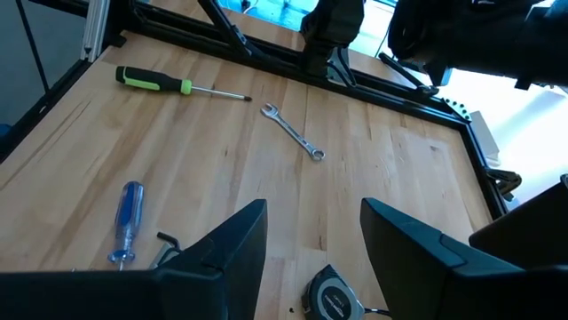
Input: In terms of distance from the camera, does the spot at (248, 100) exceed the tape measure at pixel (331, 298)? True or false?
Output: True.
Input: Please compare the spot at (72, 220) and the spot at (193, 121) and say which is nearer to the camera. Tell me briefly.
Output: It's the spot at (72, 220).
Input: Tell me the distance between the spot at (248, 100) and the tape measure at pixel (331, 298). Tell me briefly.
Output: My estimate is 34.2 cm.
Input: From the camera, how far is the spot at (351, 22)? Tell me briefly.
Output: 47.1 cm or so.
Input: Estimate how far from the lens the spot at (479, 252) is. Tell me briefly.
Output: Close to 6.5 cm.
